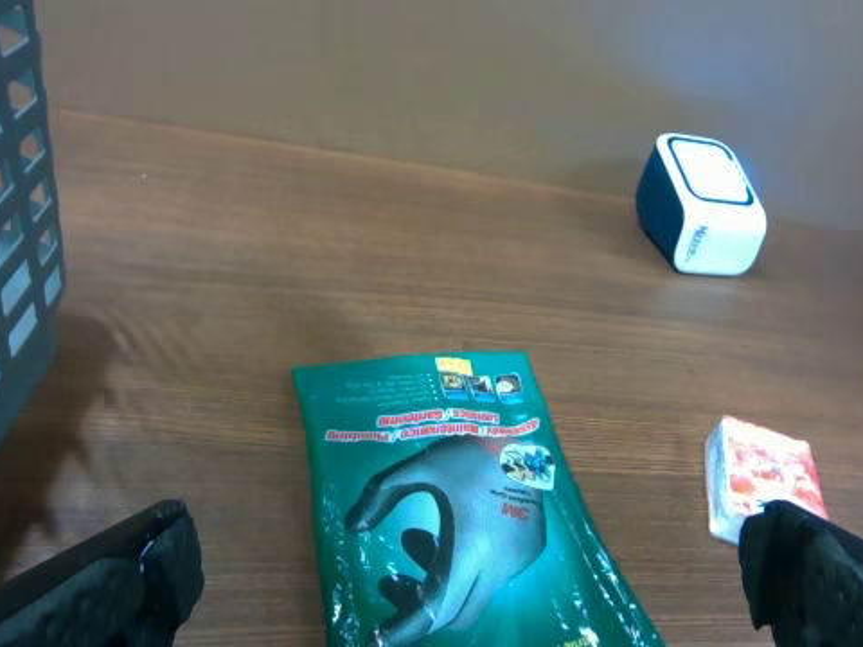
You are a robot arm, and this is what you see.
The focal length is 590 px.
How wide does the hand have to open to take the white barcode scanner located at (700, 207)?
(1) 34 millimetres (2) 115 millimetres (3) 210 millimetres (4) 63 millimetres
2

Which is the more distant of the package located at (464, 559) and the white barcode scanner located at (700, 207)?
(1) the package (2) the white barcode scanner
2

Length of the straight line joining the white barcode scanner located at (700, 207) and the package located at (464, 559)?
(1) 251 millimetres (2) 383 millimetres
2

